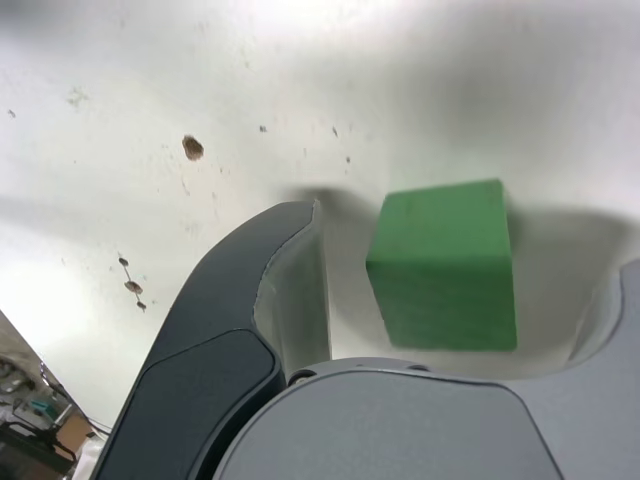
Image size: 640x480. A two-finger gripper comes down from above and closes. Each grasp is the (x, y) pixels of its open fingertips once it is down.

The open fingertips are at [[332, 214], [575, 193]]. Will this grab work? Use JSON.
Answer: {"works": true}

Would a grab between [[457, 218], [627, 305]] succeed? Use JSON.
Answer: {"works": false, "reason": "finger_hits_object"}

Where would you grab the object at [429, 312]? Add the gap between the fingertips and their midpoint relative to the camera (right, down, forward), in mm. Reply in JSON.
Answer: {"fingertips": [[363, 251], [546, 238]], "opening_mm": 62, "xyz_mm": [46, 2, 138]}

